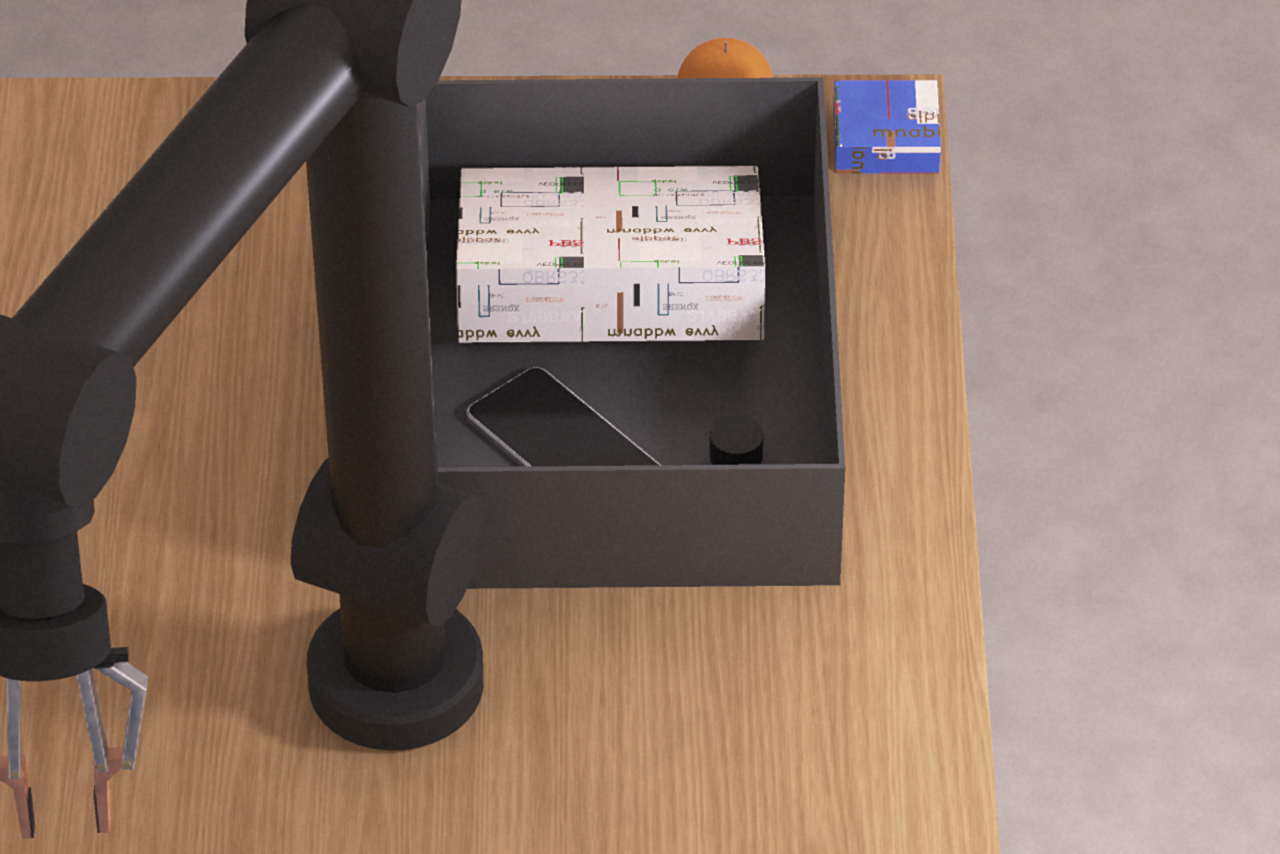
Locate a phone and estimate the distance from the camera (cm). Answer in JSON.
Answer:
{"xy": [550, 426], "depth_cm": 347.4}

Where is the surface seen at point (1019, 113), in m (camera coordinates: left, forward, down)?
(-0.391, 4.949, -0.323)

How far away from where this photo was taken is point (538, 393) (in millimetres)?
3497

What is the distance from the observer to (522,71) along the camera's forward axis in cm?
499.4

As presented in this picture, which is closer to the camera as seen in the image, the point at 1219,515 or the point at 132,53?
the point at 1219,515

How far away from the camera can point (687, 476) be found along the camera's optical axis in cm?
329.9

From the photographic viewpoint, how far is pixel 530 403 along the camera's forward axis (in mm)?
3490

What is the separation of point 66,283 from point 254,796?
627 millimetres

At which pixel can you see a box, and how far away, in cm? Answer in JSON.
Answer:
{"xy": [886, 127], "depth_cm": 366.8}

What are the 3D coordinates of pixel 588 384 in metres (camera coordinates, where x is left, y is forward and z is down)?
(0.038, 3.515, -0.031)

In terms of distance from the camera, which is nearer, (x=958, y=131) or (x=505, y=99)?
(x=505, y=99)

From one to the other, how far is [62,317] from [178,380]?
816 mm

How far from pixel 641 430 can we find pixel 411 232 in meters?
0.55

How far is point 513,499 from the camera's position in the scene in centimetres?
331.4

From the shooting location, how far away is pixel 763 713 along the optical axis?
10.825ft

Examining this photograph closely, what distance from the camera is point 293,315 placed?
356.9 centimetres

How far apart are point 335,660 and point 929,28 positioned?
6.285 feet

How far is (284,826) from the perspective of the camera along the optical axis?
10.599 ft

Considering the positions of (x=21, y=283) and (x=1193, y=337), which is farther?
(x=1193, y=337)
